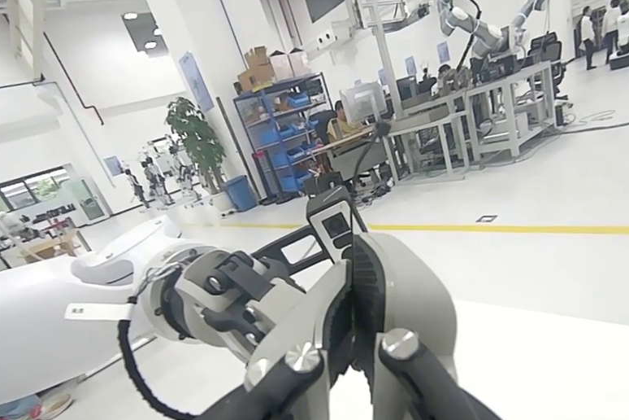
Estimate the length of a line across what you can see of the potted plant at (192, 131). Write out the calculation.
Physical span ≈ 129.7 cm
Opposite edges: (173, 100), (223, 182)
Apparent span = √((223 − 173)² + (182 − 100)²) = 96 px
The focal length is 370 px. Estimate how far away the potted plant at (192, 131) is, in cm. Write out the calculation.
Distance from the camera = focal length × physical span / apparent span = 370 × 129.7 / 96 = 499.9 cm
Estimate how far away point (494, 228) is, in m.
2.494
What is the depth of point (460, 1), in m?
3.396
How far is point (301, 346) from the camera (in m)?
0.090
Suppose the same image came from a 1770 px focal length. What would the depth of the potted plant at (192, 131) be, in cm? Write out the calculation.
Distance from the camera = focal length × physical span / apparent span = 1770 × 129.7 / 96 = 2391.3 cm
